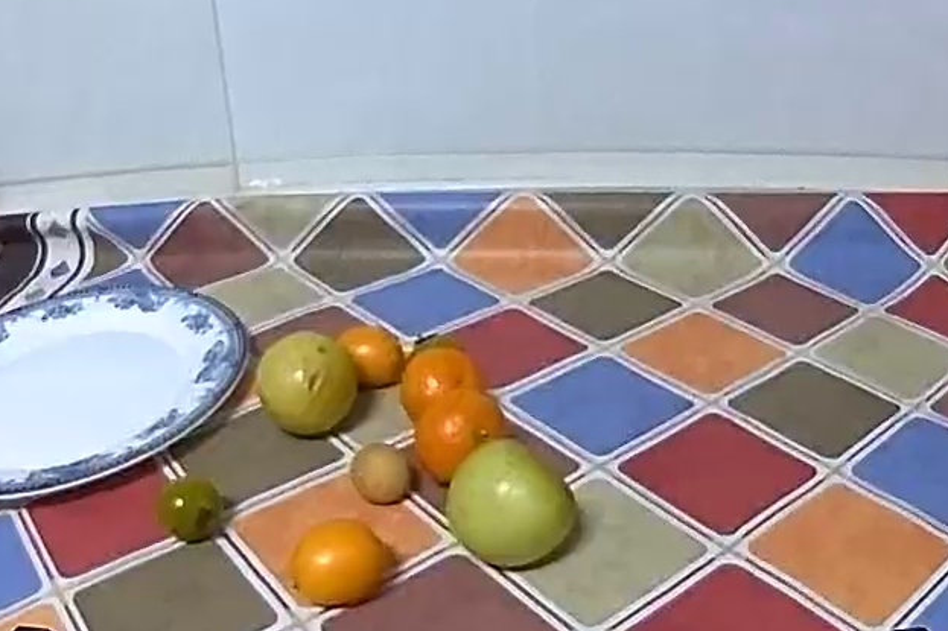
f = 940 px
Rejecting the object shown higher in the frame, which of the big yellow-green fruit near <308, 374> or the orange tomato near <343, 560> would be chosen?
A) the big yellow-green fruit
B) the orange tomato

B) the orange tomato

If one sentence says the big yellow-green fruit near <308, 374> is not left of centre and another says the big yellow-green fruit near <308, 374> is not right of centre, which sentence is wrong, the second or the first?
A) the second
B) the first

B) the first

